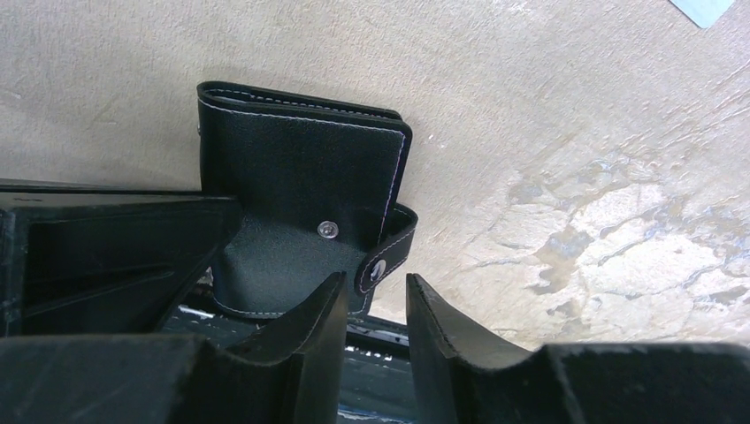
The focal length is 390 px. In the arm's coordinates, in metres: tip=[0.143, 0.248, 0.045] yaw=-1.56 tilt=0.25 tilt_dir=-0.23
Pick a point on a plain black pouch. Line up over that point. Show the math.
Plain black pouch: pixel (303, 154)
Where the gripper would land: (375, 264)
Gap right in the picture: about -0.026 m
Gap up in the picture: about 0.045 m
Picture right, in the arm's axes = (cos(yaw), sin(yaw)) = (cos(-1.56), sin(-1.56)) = (0.011, -1.000)
Picture up, in the arm's axes = (-sin(yaw), cos(yaw)) = (1.000, 0.011)
Move = gap right * picture right + gap up * picture up = -0.026 * (0.011, -1.000) + 0.045 * (1.000, 0.011) = (0.045, 0.026) m
Goal = tip + move = (0.143, 0.248) + (0.045, 0.026) = (0.188, 0.274) m
Length of the move = sqrt(0.045^2 + 0.026^2) = 0.052 m
Lined up before moving (within 0.02 m)? 0.052 >= 0.02, so no
